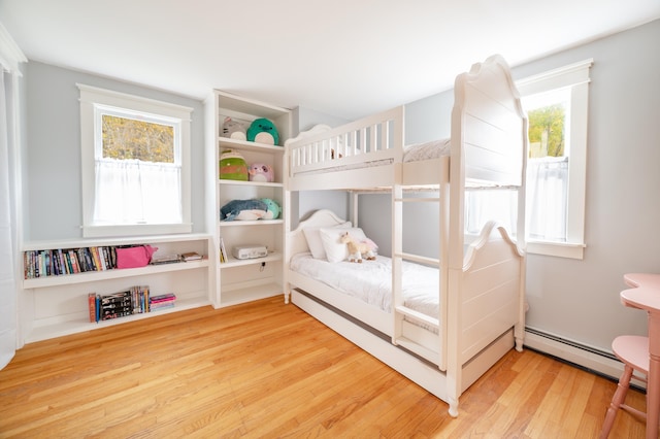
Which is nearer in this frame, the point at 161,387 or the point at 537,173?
the point at 161,387

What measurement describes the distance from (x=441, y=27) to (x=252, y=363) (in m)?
2.67

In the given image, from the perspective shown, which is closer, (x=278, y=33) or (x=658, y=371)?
(x=658, y=371)

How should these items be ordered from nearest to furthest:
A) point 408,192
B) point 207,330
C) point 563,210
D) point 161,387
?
point 161,387, point 563,210, point 207,330, point 408,192

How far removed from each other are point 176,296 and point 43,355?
43.0 inches

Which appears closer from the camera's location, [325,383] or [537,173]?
[325,383]

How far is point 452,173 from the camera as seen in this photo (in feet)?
4.77

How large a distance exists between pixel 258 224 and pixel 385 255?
1.67m

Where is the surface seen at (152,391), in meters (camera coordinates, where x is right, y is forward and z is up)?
(-1.10, 1.63, -1.06)

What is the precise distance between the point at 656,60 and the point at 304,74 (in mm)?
2429

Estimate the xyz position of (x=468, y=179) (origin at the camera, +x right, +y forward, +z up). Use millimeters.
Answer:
(805, 1540, 230)

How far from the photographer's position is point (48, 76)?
232 centimetres

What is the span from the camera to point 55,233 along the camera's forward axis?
7.84 feet

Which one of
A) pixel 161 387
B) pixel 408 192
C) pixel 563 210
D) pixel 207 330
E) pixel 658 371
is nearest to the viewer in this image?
pixel 658 371

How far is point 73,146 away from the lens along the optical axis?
244 cm

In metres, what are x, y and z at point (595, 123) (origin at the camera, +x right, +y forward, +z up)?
(1.86, 1.86, 0.68)

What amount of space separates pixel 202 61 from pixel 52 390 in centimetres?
254

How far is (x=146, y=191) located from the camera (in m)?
2.80

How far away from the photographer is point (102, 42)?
1.96 m

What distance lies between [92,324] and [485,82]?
366cm

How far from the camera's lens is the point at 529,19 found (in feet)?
5.41

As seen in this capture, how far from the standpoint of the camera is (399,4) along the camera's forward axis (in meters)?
1.56

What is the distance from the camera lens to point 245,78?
2559 mm
